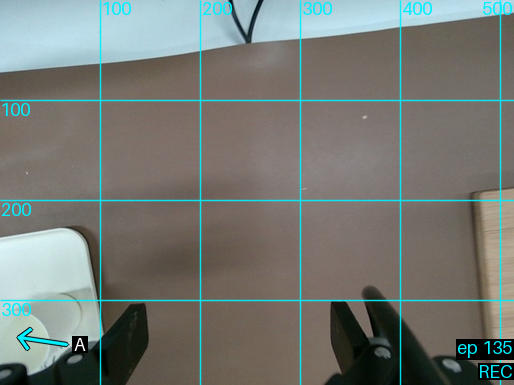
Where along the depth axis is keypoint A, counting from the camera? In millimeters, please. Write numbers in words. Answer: Three hundred sixty-one millimetres.
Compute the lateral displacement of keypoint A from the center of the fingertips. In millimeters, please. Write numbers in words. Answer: Two hundred sixty-seven millimetres to the left.
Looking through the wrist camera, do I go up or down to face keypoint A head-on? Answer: Down.
